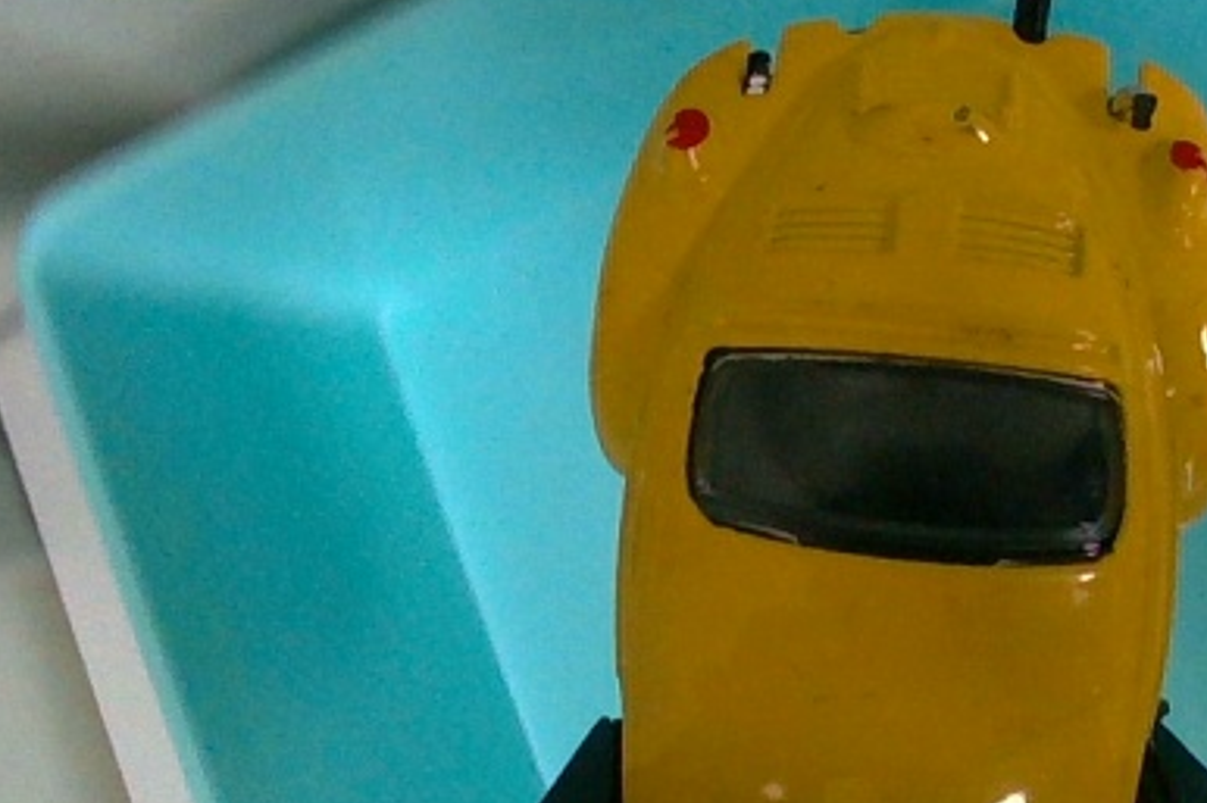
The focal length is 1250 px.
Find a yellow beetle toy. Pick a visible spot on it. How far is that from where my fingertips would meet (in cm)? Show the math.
Where the fingertips would meet: pixel (846, 734), depth ≈ 10.2 cm
Yellow beetle toy: pixel (914, 548), depth ≈ 7.4 cm
Forward = object depth - fingertip depth = 7.4 - 10.2 = -2.8 cm
Right of the fingertips ≈ 0.2 cm
Down from the fingertips ≈ -1.7 cm
Total distance = √(forward² + right² + down²) = √((-2.8)² + 0.2² + (-1.7)²) = 3.3 cm
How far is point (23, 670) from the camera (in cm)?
34.6
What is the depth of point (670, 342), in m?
0.082
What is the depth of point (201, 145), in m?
0.214
